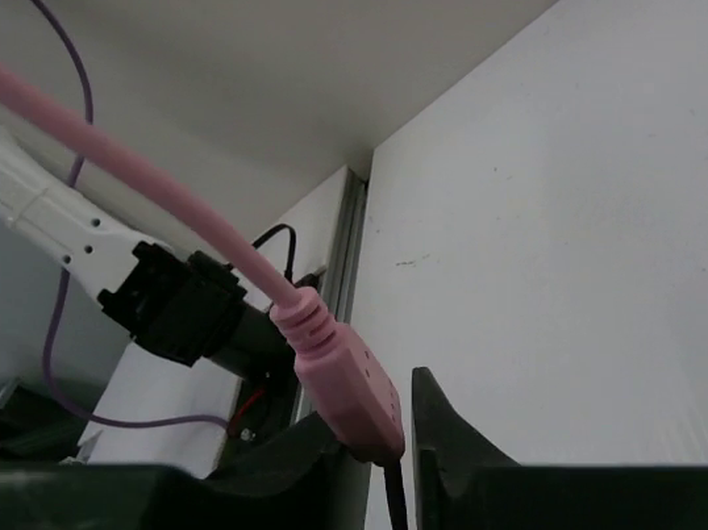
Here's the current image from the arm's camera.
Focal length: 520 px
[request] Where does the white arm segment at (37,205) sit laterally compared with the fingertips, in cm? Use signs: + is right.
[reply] -28.7
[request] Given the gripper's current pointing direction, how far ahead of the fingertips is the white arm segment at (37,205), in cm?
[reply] 23.4
